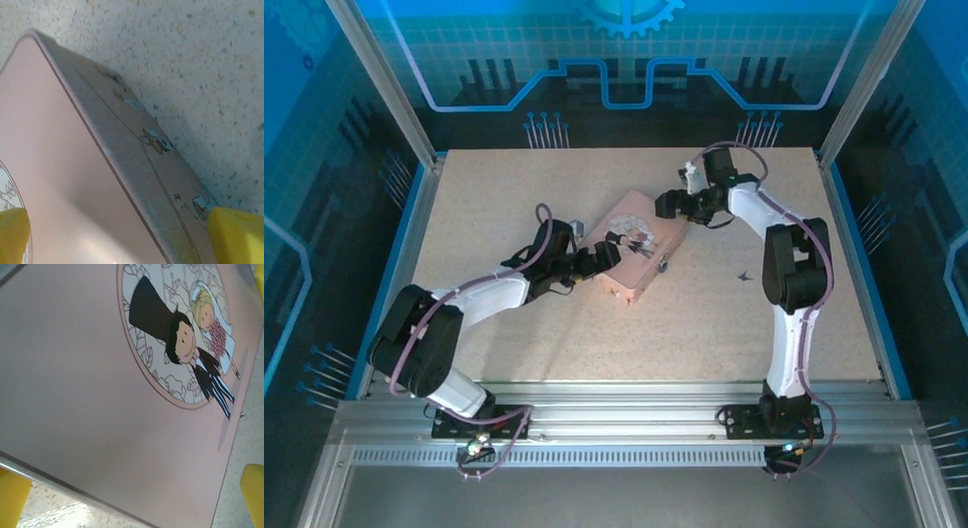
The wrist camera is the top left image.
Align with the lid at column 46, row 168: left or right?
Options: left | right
left
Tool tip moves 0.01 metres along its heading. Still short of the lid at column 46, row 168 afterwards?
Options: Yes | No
Yes
